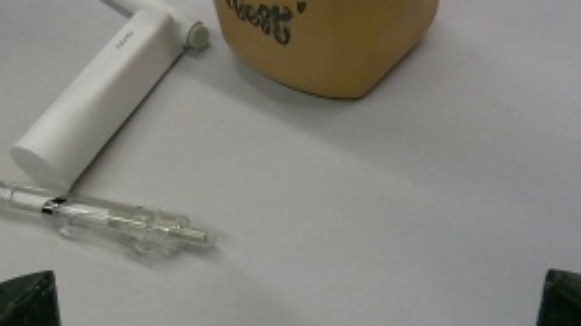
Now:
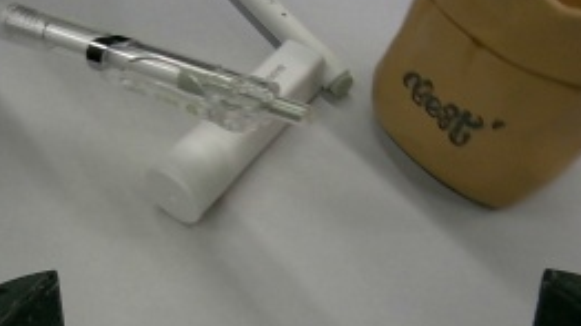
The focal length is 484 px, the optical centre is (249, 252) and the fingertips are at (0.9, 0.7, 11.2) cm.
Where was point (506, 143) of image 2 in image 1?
[319, 23]
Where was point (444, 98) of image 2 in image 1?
[254, 2]
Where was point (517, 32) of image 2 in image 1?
out of view
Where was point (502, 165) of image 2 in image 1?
[329, 48]
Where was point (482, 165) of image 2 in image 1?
[313, 56]
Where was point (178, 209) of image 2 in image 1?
[47, 182]
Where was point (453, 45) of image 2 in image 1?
out of view
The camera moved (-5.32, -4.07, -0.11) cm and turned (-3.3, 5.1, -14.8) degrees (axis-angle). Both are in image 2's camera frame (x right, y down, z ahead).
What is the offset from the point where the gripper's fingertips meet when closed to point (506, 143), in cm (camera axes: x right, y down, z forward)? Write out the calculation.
In image 1: (319, 23)
Lens distortion: small
Without the rotation = (319, 23) rotated by (3.3, -5.1, 14.8) degrees = (338, 12)
Shift in x = 338 - 506 = -168 px
Pixels from centre = 338 - 249 = 89 px
Depth = (focal length · move right - pixels from centre · move ahead) / shift = (484 · (-5.32) - 89 · (-0.11)) / (-168) = (-2574.88 - (-9.79)) / (-168) = -2565.09 / (-168) = 15.3 cm
Right of the camera = (x - centre x) · depth / focal length = (506 - 249) · 15.3 / 484 = 8.1 cm
Down from the camera = (y - centre y) · depth / focal length = (143 - 252) · 15.3 / 484 = -3.4 cm
From the fingertips = (right, down, depth) - fingertips = (8.1, -3.4, 15.3) - (0.9, 0.7, 11.2) = (7.2, -4.1, 4.1) cm
Between the fingers? no
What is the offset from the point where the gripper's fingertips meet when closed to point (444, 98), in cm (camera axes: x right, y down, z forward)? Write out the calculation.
In image 1: (254, 2)
Lens distortion: small
Without the rotation = (254, 2) rotated by (3.3, -5.1, 14.8) degrees = (280, -29)
Shift in x = 280 - 444 = -164 px
Pixels from centre = 280 - 249 = 31 px
Depth = (focal length · move right - pixels from centre · move ahead) / shift = (484 · (-5.32) - 31 · (-0.11)) / (-164) = (-2574.88 - (-3.41)) / (-164) = -2571.47 / (-164) = 15.7 cm
Right of the camera = (x - centre x) · depth / focal length = (444 - 249) · 15.7 / 484 = 6.3 cm
Down from the camera = (y - centre y) · depth / focal length = (98 - 252) · 15.7 / 484 = -5.0 cm
From the fingertips = (right, down, depth) - fingertips = (6.3, -5.0, 15.7) - (0.9, 0.7, 11.2) = (5.4, -5.7, 4.5) cm
Between the fingers? no
